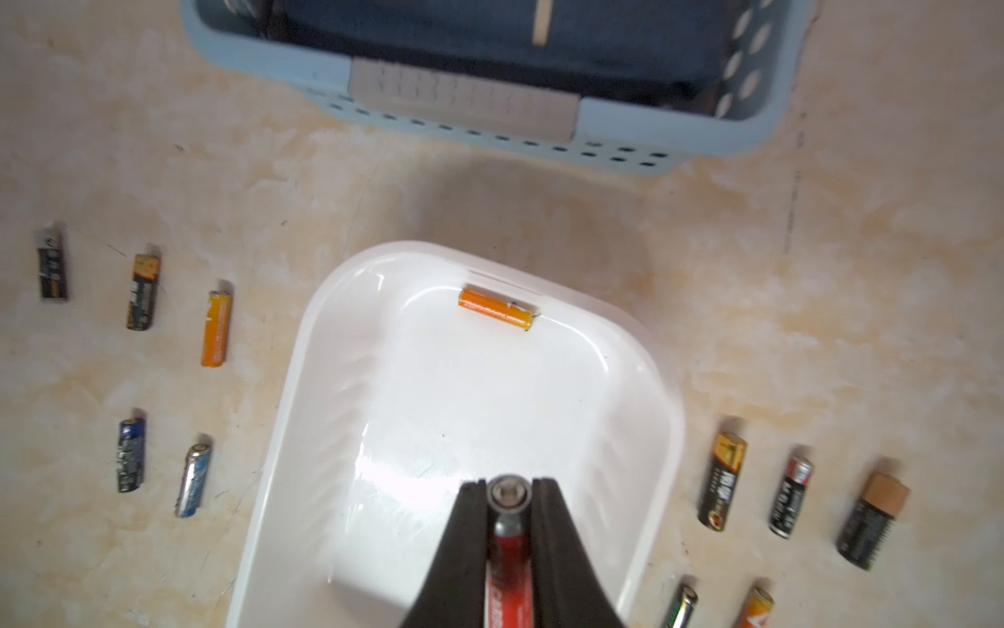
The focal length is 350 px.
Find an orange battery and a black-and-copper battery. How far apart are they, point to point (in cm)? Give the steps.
Orange battery: pixel (217, 317), depth ≈ 21.2 cm
Black-and-copper battery: pixel (730, 446), depth ≈ 19.3 cm
Offset across the image ≈ 30.4 cm
Depth offset = 21.2 - 19.3 = 1.9 cm
Distance = sqrt(offset across the image^2 + depth offset^2) = sqrt(30.4^2 + 1.9^2) = 30.5 cm
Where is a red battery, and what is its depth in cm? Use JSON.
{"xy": [510, 491], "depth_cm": 8.3}
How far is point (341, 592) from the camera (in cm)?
22.6
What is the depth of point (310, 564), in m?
0.221
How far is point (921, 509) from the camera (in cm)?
19.9
